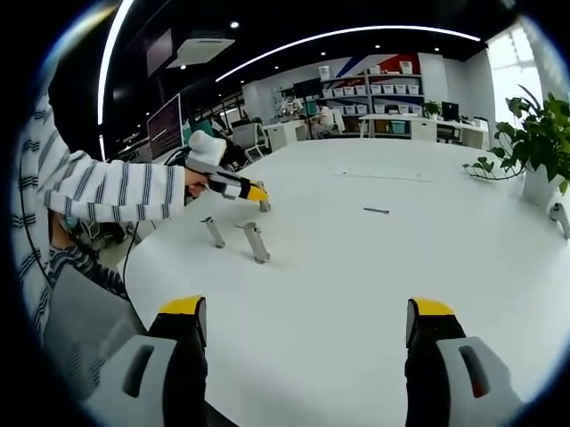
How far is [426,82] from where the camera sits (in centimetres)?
290.9

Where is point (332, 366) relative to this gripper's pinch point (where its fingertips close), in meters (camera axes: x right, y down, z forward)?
(0.030, 0.082, 0.013)

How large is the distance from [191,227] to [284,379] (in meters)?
0.424

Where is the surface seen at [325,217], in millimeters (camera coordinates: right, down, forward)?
(53, 0, 360)

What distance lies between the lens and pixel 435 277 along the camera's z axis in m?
0.190

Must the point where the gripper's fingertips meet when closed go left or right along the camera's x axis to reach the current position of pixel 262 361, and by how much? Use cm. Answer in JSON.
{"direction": "left", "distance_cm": 4.1}

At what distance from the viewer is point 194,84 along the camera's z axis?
1366 millimetres

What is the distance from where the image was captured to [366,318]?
0.175m

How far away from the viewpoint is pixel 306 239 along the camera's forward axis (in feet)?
1.028

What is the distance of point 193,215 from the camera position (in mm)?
493

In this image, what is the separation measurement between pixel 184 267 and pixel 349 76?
18.048 ft

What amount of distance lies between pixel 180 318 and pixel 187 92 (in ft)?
7.120

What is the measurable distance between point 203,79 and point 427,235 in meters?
2.161

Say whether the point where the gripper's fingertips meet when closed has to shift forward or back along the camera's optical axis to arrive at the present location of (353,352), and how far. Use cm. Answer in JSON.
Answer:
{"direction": "forward", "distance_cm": 2.0}

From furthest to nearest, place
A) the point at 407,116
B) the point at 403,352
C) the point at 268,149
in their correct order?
the point at 268,149, the point at 407,116, the point at 403,352

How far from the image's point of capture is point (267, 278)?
255mm

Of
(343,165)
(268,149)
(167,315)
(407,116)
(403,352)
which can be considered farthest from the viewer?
(268,149)

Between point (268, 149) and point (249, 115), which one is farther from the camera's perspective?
point (249, 115)

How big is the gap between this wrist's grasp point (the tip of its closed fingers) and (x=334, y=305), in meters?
0.093

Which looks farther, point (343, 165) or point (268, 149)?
point (268, 149)

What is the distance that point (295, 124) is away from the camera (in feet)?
11.432

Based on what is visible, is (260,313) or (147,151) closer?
(260,313)

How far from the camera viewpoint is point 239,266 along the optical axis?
28.6 centimetres

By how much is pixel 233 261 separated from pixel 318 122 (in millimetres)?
4091

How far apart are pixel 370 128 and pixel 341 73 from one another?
196.2 centimetres

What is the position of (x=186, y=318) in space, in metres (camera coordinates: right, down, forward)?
(-0.054, 0.049, 0.070)

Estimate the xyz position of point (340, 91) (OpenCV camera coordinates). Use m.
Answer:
(1.165, -3.441, 4.194)
